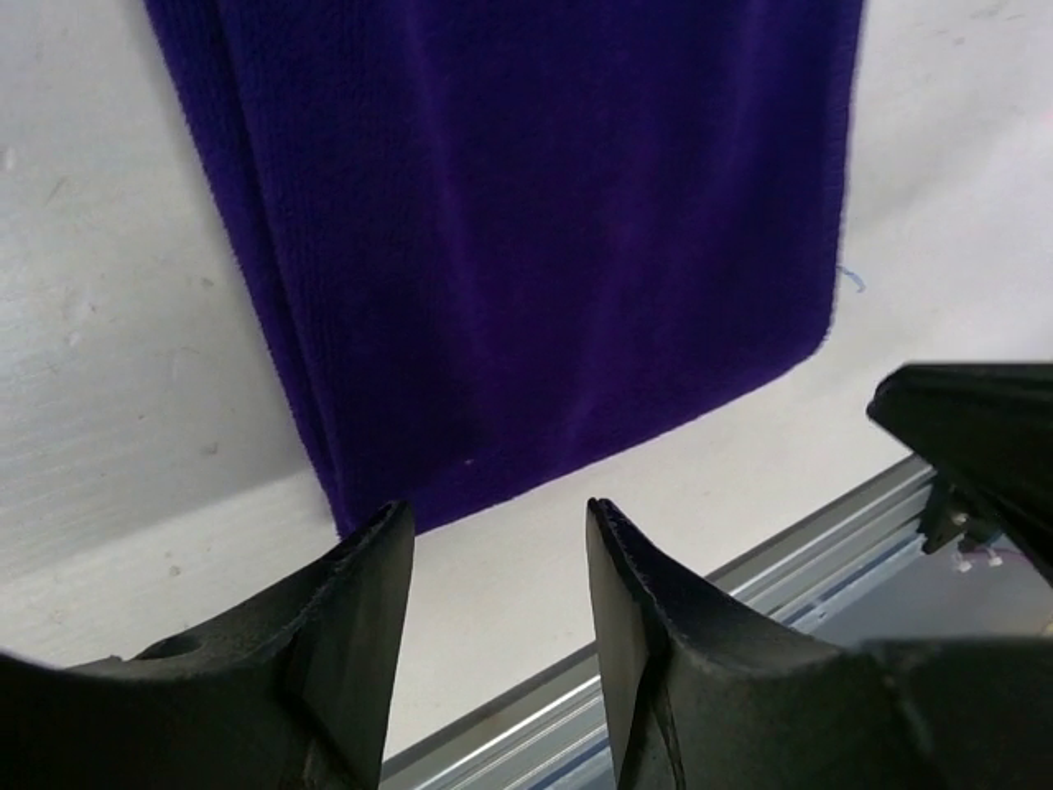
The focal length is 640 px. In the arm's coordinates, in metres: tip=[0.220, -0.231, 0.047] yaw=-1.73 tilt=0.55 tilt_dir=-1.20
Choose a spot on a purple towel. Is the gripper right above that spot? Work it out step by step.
Purple towel: at (532, 229)
Where the gripper would land: (458, 446)
Gap right in the image ≈ 0.023 m
Gap up in the image ≈ 0.053 m
Image right, in the arm's axes = (cos(yaw), sin(yaw)) = (cos(-1.73), sin(-1.73)) = (-0.159, -0.987)
Image up, in the arm's axes = (-sin(yaw), cos(yaw)) = (0.987, -0.159)
Move = gap right × image right + gap up × image up = 0.023 × (-0.159, -0.987) + 0.053 × (0.987, -0.159) = (0.049, -0.031) m
Target = tip + move = (0.220, -0.231) + (0.049, -0.031) = (0.269, -0.262) m
Length of the move = √(0.049² + (-0.031)²) = 0.058 m
Lined up (within 0.02 m)? 0.058 ≥ 0.02, so no
